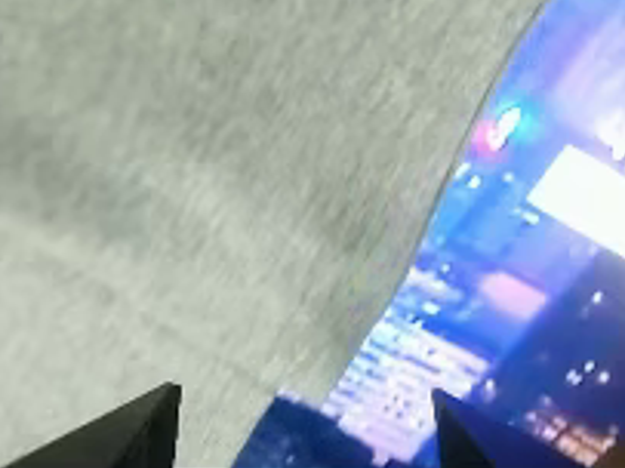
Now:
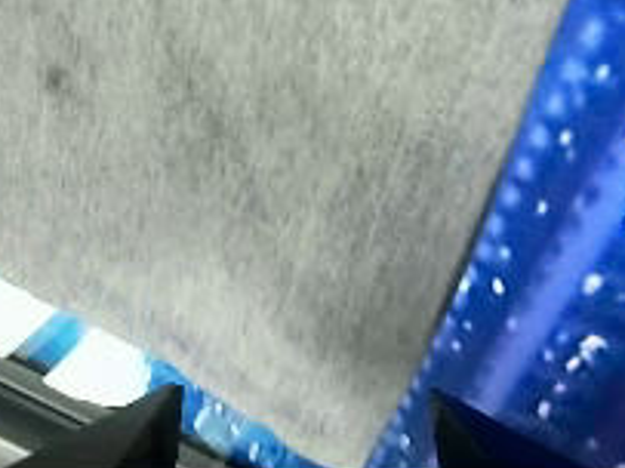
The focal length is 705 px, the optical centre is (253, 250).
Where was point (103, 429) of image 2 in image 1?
on the gripper
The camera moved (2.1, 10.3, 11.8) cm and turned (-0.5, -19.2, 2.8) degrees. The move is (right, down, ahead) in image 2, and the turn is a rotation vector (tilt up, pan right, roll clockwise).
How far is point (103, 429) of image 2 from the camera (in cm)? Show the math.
Same point in image 1: it moves with the camera, so can't triangulate
Depth by eye ≈ 13.1 cm
